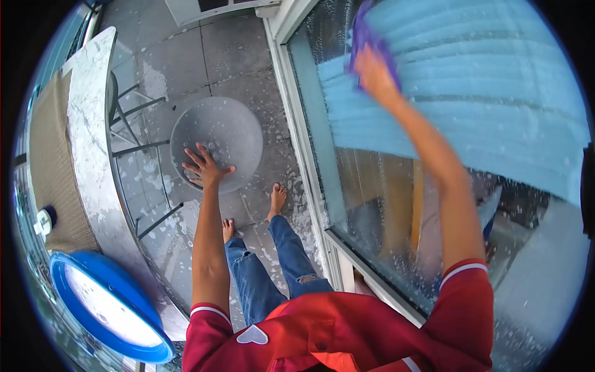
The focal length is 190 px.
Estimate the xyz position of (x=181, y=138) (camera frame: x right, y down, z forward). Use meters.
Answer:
(-0.349, -0.146, 0.433)

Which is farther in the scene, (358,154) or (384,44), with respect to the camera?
(358,154)

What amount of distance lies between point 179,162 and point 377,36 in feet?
1.986

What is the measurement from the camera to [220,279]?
25.5 cm

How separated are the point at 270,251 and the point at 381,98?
1.046 meters

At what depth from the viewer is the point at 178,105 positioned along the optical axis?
0.709 metres

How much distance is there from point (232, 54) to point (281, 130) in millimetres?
511

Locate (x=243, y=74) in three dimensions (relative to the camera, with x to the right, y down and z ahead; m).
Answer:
(-0.317, -0.589, 0.802)

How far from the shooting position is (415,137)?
0.280 metres

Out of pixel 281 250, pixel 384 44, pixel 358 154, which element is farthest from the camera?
pixel 281 250

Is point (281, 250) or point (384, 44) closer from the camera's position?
point (384, 44)

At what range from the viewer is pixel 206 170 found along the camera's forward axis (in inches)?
17.74

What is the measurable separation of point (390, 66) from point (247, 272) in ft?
2.450

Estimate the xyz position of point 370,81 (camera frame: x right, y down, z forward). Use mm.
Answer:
(151, -255, 372)

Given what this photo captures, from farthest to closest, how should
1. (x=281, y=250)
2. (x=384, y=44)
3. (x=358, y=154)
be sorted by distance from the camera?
(x=281, y=250), (x=358, y=154), (x=384, y=44)

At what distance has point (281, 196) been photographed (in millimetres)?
1033

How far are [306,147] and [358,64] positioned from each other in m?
0.549

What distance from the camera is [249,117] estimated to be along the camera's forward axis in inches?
19.05

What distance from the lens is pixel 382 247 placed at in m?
0.616

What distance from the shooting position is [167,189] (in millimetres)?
797

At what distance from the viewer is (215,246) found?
11.70 inches

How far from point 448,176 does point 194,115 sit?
0.585 m
